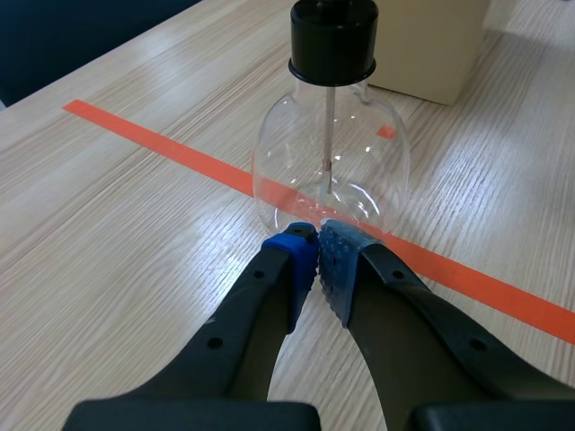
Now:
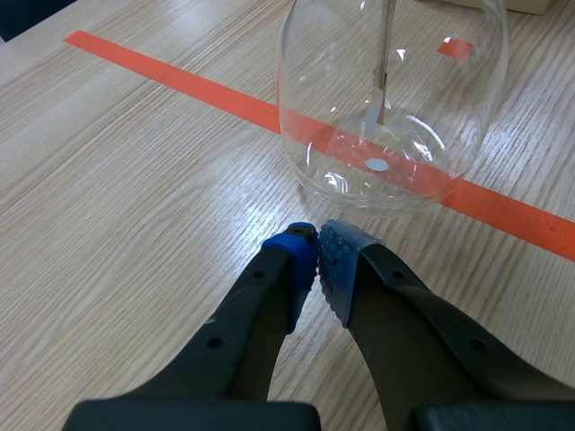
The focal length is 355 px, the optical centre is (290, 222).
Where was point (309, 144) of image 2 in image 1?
[276, 206]
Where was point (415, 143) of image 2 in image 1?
[357, 206]
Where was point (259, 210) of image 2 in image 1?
[237, 260]
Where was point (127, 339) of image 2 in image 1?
[132, 367]
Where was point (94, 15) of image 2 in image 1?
[90, 86]
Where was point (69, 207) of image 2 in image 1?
[76, 258]
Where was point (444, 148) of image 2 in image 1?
[378, 210]
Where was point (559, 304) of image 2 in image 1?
hidden
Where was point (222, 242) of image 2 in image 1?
[208, 286]
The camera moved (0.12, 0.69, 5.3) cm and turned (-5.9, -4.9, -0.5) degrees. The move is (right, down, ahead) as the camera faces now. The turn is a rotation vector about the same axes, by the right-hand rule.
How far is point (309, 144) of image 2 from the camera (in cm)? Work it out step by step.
In image 1: (276, 206)
Lens distortion: small
With the camera's turn undone = (276, 206) rotated by (5.9, 4.9, 0.5) degrees = (307, 169)
Shift in y = 169 - 144 = 25 px
Pixels from centre = 169 - 222 = -53 px
Depth = (focal length · move down - pixels from centre · move ahead) / shift = (355 · 0.69 - (-53) · 5.3) / 25 = (244.95 - (-280.9)) / 25 = 525.85 / 25 = 21.0 cm
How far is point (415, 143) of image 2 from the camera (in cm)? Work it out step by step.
In image 1: (357, 206)
Lens distortion: small
With the camera's turn undone = (357, 206) rotated by (5.9, 4.9, 0.5) degrees = (390, 169)
Shift in y = 169 - 143 = 26 px
Pixels from centre = 169 - 222 = -53 px
Depth = (focal length · move down - pixels from centre · move ahead) / shift = (355 · 0.69 - (-53) · 5.3) / 26 = (244.95 - (-280.9)) / 26 = 525.85 / 26 = 20.2 cm
